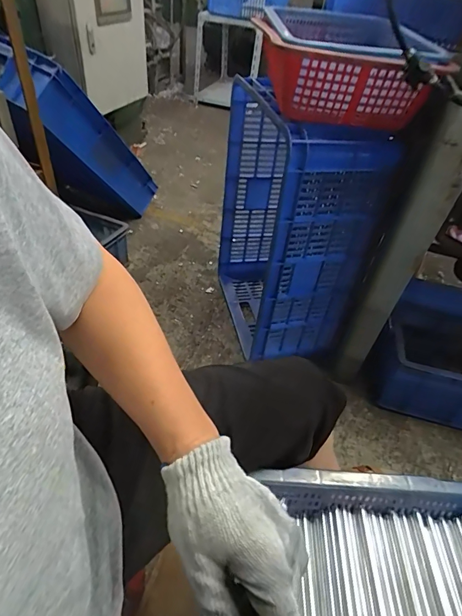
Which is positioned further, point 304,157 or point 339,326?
point 339,326

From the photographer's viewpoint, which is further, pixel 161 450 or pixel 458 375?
pixel 458 375

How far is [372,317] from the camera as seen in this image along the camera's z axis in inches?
35.99

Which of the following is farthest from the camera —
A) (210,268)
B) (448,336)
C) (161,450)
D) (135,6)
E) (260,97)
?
(135,6)

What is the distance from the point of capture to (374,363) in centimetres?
94.3

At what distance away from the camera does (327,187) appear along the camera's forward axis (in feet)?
2.310

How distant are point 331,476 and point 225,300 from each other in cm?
83.4

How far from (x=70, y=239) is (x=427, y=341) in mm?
1124

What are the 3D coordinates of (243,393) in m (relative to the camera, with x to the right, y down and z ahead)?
(0.013, 0.093, 0.420)

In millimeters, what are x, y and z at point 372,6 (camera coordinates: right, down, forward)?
(296, -633, 811)

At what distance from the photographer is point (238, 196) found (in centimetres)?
115.3

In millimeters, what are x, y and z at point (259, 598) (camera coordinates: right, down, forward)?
(17, 169, 225)

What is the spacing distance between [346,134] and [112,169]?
2.873 ft

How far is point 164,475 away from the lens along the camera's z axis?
0.275 metres

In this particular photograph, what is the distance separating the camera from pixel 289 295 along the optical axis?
34.86 inches

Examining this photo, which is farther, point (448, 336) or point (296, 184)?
point (448, 336)

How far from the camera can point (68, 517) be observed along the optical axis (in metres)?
0.229

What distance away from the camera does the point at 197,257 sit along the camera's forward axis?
142.9 cm

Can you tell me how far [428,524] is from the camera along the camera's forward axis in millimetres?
460

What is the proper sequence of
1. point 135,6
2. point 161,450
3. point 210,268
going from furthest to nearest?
point 135,6 > point 210,268 > point 161,450

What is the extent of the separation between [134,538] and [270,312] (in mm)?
607

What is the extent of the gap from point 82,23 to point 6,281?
1.561 meters

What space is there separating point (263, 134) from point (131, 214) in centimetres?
70.2
